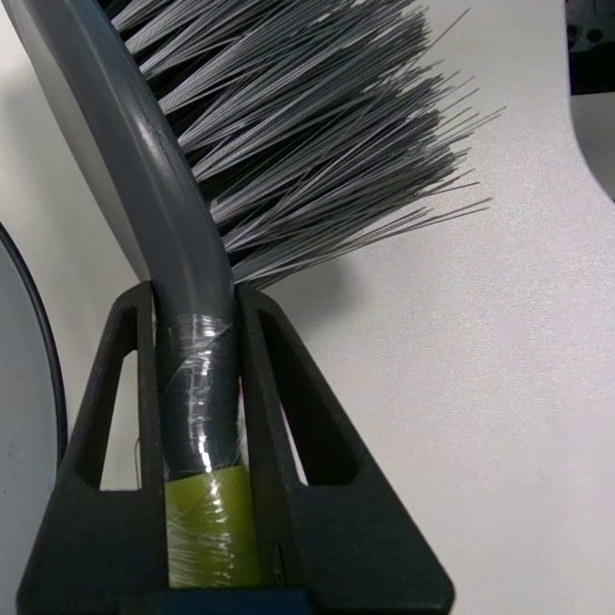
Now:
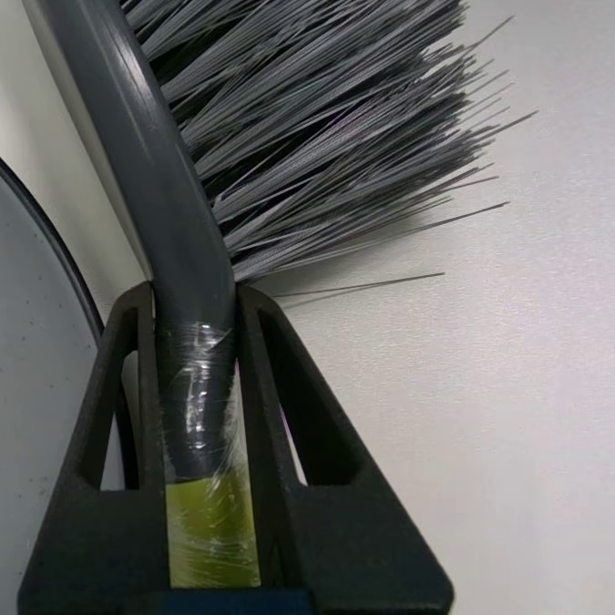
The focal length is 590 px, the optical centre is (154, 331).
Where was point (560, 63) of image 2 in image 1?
hidden
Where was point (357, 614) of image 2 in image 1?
on the gripper
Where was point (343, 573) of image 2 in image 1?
on the gripper
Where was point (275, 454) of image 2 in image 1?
on the gripper
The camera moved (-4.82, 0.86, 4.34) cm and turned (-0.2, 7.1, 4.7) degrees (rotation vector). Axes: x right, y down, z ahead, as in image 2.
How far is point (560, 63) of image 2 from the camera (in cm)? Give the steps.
Match in image 1: hidden, so can't triangulate
Depth ≈ 14.0 cm
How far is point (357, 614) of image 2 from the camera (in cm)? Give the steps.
Match in image 1: it moves with the camera, so can't triangulate
Depth ≈ 6.6 cm
